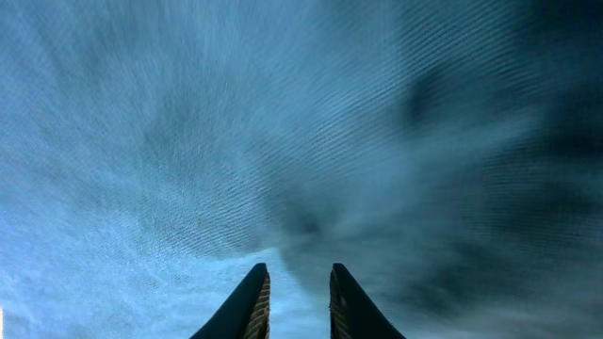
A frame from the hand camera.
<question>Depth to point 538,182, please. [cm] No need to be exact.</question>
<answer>Its depth is about 8 centimetres.</answer>
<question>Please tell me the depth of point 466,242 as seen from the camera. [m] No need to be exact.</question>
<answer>I'd estimate 0.10 metres.</answer>
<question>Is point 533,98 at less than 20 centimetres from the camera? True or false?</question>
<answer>True</answer>
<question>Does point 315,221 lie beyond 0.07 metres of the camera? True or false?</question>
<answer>True</answer>
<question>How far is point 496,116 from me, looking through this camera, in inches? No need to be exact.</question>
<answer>3 inches or so.</answer>
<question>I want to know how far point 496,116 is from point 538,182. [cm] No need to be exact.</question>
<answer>Roughly 3 centimetres in a straight line.</answer>
